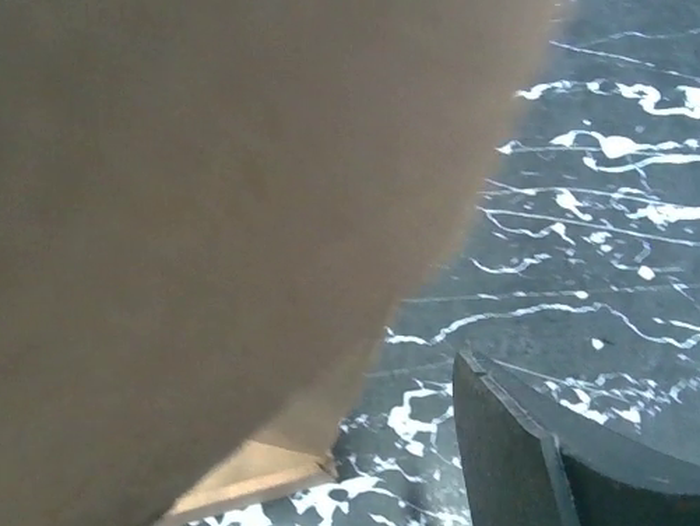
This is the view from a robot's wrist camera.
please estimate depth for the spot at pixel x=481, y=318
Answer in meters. 0.31
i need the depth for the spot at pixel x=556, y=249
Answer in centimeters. 32
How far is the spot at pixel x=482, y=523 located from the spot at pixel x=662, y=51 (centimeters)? 36
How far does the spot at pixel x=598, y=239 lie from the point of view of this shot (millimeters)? 323
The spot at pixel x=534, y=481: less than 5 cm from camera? no
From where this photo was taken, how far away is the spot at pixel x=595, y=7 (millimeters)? 399
